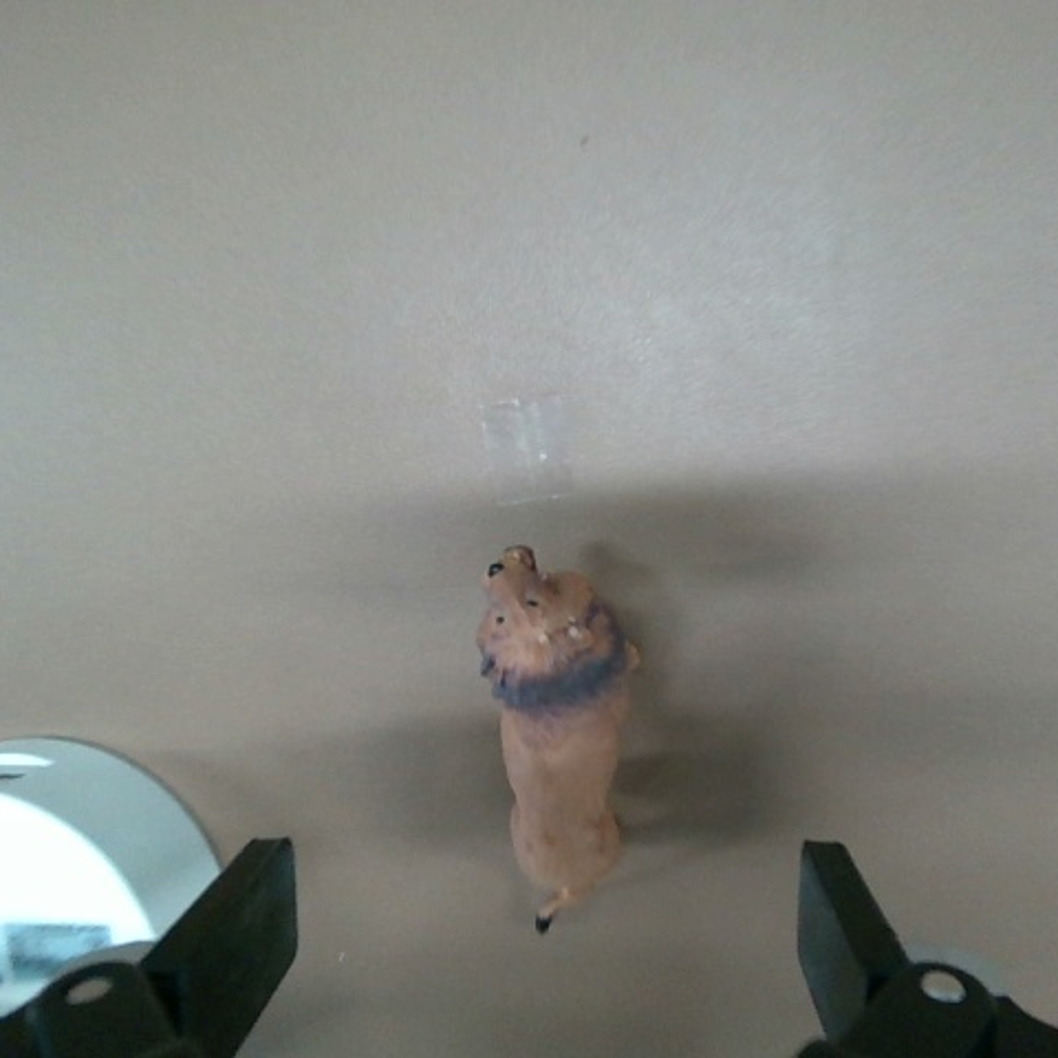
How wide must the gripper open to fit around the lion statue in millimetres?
The real width of the lion statue is roughly 32 millimetres.

